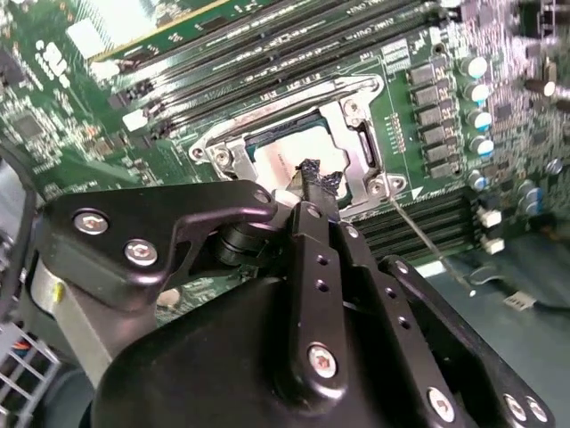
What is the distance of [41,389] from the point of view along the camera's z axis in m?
0.23

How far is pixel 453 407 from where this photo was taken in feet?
0.21

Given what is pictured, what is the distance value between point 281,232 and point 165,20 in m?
0.11

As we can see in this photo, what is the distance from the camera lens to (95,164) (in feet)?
0.62

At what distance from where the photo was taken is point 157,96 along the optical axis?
0.17m

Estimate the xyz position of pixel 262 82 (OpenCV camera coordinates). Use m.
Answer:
(-0.010, -0.061, 0.165)

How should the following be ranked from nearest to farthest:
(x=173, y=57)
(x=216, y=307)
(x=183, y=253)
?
(x=216, y=307), (x=183, y=253), (x=173, y=57)

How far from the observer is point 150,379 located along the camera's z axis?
0.175 ft

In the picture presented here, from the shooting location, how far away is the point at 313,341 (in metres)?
0.07

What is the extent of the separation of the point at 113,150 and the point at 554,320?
23.7 cm

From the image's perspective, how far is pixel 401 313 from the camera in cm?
8.6

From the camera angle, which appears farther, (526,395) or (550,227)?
(550,227)

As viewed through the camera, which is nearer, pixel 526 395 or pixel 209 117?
pixel 526 395

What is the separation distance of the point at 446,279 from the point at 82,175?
8.63 inches

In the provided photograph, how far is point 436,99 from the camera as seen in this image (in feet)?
0.55

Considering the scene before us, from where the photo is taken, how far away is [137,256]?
0.07m

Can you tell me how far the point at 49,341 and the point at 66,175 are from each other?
0.14 metres

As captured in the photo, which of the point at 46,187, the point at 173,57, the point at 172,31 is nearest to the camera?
the point at 172,31

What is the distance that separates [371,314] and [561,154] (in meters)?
0.17

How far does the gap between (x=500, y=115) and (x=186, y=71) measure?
155mm

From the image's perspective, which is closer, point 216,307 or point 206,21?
point 216,307

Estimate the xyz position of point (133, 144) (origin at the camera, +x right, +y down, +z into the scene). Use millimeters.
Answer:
(-78, -35, 183)

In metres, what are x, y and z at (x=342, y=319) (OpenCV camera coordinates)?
(0.012, 0.023, 0.074)
